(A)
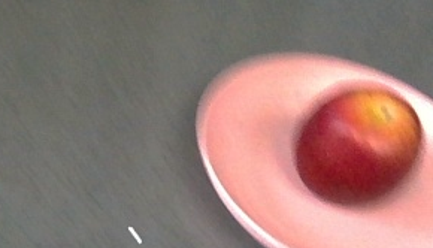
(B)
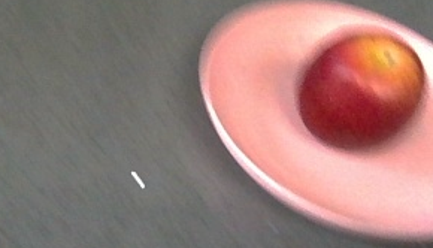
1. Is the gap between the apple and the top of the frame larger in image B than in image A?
No
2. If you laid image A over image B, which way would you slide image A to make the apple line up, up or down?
Up
